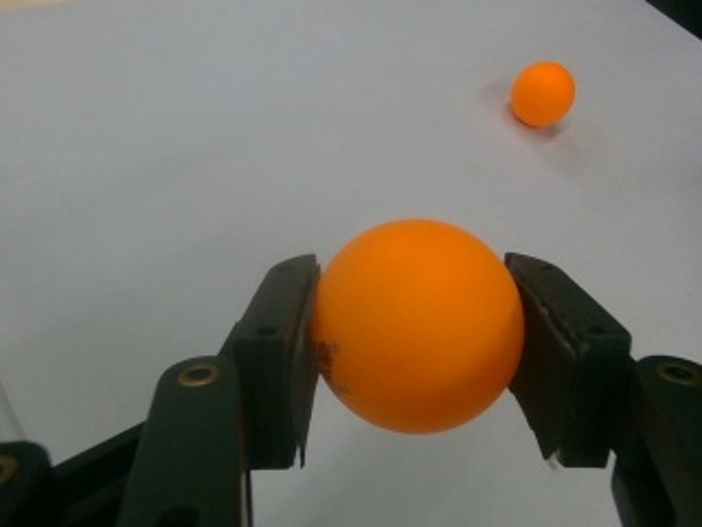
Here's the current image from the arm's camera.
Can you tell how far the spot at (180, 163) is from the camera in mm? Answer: 241 millimeters
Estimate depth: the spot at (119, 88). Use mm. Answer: 257 millimeters
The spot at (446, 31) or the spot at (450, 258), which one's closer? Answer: the spot at (450, 258)
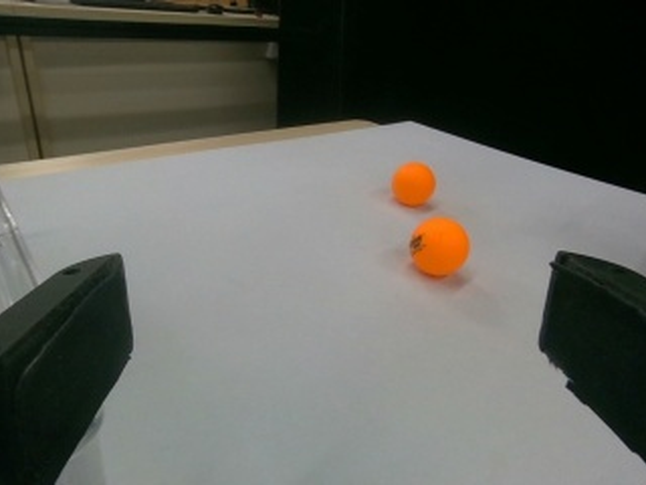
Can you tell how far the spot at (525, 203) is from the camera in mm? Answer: 465 millimeters
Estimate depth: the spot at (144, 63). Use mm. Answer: 1442 millimeters
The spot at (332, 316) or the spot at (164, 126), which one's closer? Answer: the spot at (332, 316)
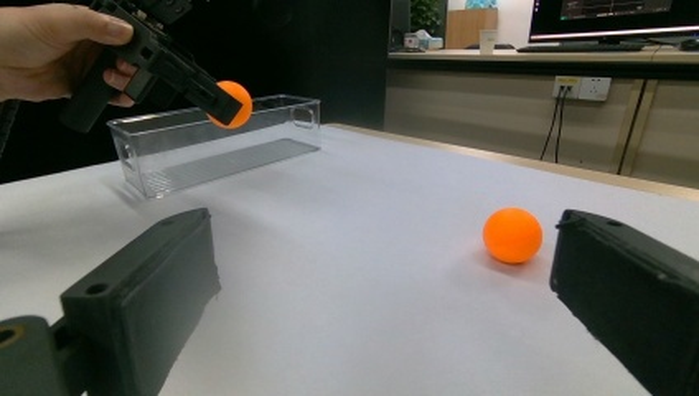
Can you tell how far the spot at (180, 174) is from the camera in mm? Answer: 402 millimeters
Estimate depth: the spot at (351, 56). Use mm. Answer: 1081 millimeters
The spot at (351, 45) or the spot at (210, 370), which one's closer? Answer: the spot at (210, 370)
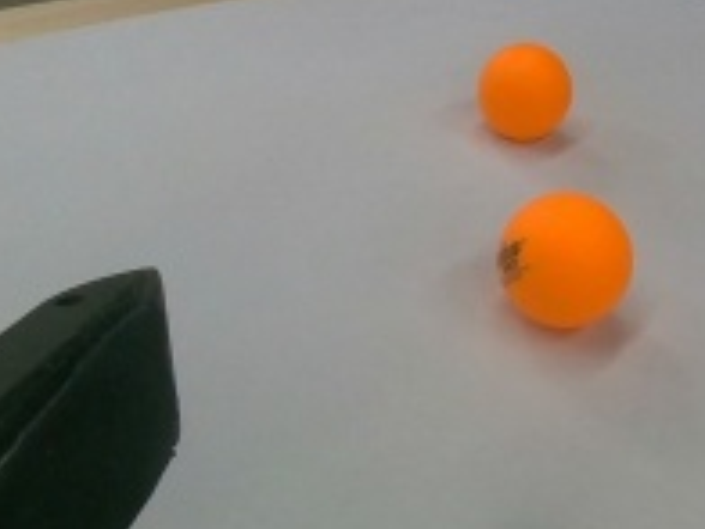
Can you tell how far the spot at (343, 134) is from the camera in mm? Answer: 328 millimeters
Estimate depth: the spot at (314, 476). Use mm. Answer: 191 millimeters
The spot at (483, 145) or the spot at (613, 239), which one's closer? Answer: the spot at (613, 239)
